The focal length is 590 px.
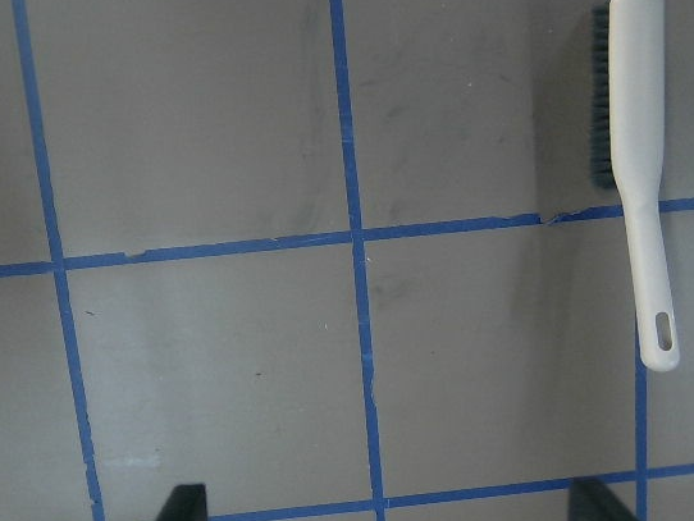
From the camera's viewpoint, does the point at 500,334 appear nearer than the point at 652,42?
No

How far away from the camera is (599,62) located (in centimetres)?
47.8

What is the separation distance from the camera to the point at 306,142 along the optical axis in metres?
0.48

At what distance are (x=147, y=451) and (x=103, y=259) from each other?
170mm

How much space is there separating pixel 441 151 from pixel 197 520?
0.40 metres

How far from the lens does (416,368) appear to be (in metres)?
0.51

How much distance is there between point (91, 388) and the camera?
1.629 feet

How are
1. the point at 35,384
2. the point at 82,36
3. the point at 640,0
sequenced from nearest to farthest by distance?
the point at 640,0 < the point at 82,36 < the point at 35,384

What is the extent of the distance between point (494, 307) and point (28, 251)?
0.39 metres

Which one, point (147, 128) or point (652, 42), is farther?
point (147, 128)

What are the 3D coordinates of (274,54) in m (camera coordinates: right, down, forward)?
(-0.057, -0.161, 0.467)

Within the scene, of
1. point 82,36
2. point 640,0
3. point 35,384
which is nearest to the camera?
point 640,0

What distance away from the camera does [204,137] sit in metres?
0.47

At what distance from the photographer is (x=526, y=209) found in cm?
49.2

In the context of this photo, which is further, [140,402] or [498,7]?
[140,402]

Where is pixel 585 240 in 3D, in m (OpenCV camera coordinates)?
(0.200, -0.017, 0.497)

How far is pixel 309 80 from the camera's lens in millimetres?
471

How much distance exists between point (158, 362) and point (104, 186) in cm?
15.1

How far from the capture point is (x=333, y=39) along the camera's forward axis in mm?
467

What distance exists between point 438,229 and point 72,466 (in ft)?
1.23

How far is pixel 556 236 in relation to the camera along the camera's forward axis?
496mm

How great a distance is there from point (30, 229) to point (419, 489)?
395mm

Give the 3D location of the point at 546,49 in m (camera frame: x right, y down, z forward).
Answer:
(0.159, -0.168, 0.475)
